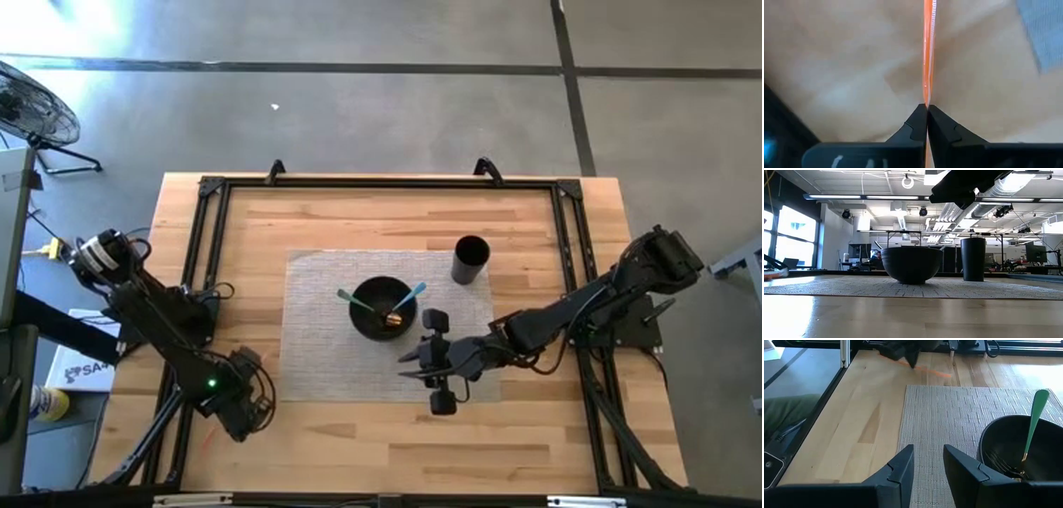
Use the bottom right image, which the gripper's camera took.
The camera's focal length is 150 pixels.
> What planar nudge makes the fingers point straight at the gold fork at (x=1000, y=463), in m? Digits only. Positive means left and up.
[-0.119, -0.083]
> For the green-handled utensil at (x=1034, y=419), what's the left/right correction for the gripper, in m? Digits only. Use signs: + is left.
-0.161
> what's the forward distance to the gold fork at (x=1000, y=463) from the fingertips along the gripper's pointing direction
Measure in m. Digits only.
0.101
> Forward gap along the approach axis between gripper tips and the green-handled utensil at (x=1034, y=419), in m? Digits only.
0.112
